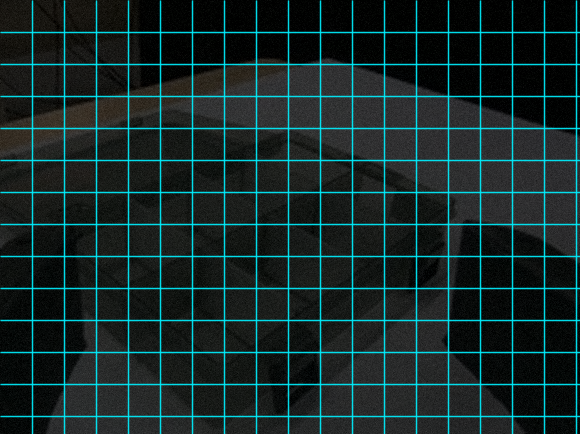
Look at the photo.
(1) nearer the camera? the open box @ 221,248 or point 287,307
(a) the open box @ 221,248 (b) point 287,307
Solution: b
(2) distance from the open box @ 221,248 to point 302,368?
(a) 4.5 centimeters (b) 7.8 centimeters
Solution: b
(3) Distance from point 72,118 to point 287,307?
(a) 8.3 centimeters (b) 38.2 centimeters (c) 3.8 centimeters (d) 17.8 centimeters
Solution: b
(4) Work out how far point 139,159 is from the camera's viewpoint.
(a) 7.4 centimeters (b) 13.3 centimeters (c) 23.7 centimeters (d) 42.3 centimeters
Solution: d
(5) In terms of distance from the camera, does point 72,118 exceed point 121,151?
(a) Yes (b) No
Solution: a
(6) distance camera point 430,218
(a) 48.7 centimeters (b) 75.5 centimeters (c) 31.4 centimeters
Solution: c
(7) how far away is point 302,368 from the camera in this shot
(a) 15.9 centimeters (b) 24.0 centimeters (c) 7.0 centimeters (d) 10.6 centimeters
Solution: b
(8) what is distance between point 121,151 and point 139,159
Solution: 1.9 centimeters
